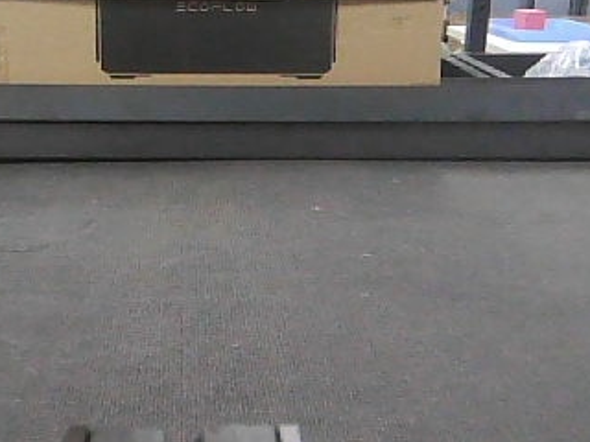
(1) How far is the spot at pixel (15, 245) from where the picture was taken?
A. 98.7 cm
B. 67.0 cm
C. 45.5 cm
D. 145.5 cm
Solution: B
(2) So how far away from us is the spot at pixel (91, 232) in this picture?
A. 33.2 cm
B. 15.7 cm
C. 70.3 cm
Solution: C
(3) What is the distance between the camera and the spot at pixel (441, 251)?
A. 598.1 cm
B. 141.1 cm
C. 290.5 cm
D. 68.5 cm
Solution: D
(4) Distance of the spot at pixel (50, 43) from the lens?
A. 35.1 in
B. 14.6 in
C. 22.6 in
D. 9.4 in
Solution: A
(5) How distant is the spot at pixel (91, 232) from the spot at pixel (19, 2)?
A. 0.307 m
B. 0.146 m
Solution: A
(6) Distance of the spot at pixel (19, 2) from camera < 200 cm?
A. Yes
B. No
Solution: A
